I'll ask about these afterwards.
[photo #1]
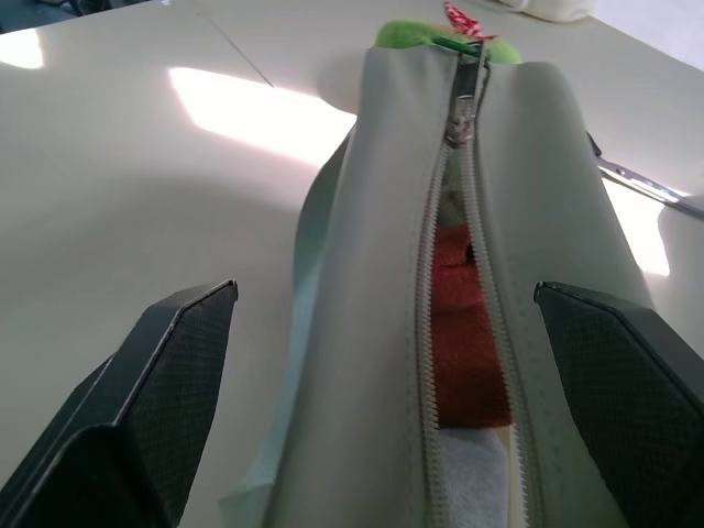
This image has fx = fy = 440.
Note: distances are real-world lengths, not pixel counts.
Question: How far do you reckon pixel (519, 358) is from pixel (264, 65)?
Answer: 365 mm

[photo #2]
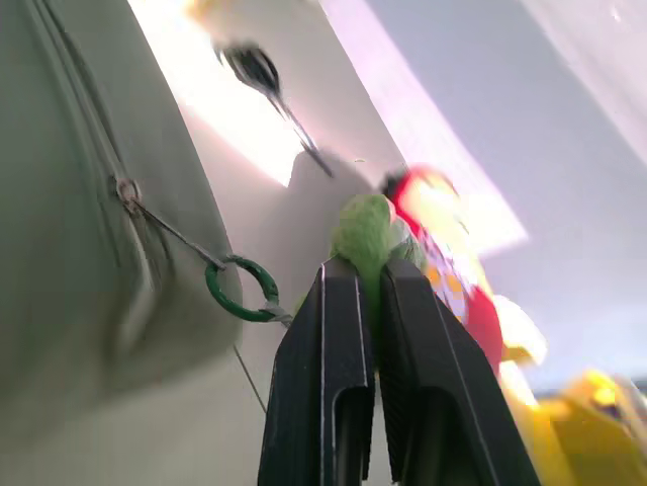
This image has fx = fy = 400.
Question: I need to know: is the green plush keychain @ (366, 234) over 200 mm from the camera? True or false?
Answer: False

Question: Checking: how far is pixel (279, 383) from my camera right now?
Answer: 62 mm

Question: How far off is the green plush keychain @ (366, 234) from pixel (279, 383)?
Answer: 40 mm

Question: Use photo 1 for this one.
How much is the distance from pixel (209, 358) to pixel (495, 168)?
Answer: 91 mm

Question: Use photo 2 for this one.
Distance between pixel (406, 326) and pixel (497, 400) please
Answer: 17 mm

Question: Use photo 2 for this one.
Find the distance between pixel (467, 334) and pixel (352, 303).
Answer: 20 mm

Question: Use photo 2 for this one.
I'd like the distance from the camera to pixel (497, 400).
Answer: 61 mm

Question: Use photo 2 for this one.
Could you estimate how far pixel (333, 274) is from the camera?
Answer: 82 mm

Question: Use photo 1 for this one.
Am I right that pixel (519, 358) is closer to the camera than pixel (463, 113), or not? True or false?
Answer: True

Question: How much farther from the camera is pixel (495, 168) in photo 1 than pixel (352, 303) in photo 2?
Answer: 51 mm

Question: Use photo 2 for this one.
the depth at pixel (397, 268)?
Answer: 85 mm

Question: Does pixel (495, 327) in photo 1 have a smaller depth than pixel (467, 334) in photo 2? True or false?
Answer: False

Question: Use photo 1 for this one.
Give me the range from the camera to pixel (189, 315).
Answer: 75 mm

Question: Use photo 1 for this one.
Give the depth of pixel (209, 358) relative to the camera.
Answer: 82 mm

